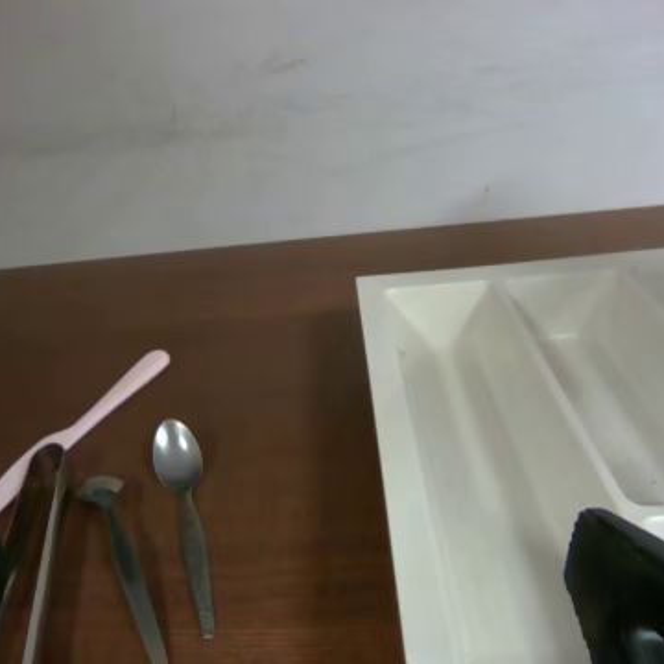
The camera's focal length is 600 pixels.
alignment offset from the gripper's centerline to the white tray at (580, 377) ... right by 185 mm and down by 121 mm
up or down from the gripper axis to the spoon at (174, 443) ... down
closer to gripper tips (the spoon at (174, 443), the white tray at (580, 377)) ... spoon
